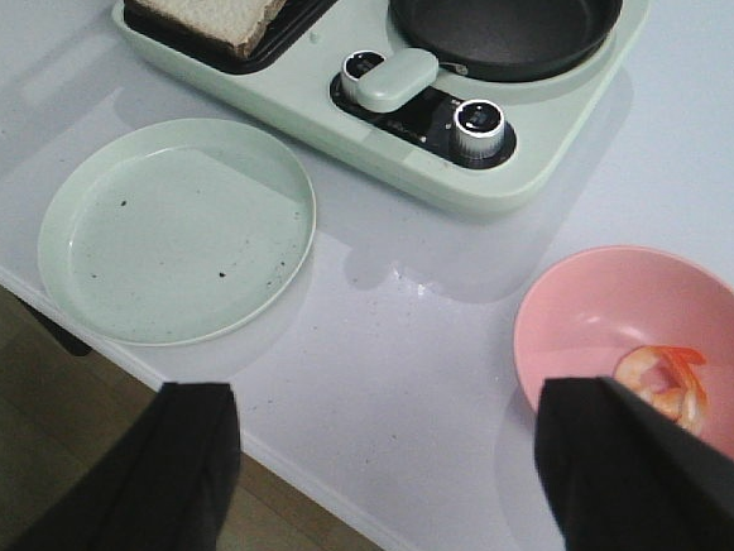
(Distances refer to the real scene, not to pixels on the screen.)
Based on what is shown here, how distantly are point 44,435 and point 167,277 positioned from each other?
38.69 inches

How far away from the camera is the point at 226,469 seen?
10.4 centimetres

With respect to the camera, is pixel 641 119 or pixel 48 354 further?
pixel 48 354

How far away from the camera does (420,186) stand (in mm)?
399

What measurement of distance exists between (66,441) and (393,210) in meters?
1.03

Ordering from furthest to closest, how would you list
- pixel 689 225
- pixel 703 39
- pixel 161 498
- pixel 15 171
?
pixel 703 39
pixel 15 171
pixel 689 225
pixel 161 498

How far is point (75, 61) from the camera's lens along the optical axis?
21.17 inches

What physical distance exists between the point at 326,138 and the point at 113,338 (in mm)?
186

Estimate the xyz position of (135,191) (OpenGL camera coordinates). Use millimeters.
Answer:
(-169, 62, -458)

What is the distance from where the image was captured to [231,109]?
50.4 centimetres

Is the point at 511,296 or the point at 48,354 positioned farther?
the point at 48,354

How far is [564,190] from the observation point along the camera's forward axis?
450 millimetres

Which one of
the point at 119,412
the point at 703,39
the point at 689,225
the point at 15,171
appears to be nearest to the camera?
the point at 689,225

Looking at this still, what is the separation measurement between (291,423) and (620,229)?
259 mm

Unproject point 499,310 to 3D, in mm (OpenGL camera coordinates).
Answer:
(87, -23, -406)

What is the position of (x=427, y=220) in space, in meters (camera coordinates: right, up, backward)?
(0.043, 0.039, -0.440)

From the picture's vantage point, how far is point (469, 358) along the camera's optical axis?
390 millimetres

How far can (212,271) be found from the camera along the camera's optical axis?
420mm

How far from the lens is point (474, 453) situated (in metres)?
0.36

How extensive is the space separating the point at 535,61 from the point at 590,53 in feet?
0.15

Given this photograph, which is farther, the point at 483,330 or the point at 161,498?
the point at 483,330

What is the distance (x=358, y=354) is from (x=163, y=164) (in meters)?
0.21

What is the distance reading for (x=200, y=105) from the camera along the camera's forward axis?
0.51m
